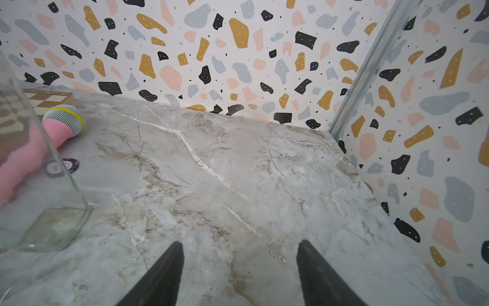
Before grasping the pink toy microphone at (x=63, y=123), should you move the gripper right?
No
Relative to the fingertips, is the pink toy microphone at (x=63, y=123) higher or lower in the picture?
Higher
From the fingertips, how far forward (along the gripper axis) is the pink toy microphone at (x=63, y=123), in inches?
Approx. 8.1 inches
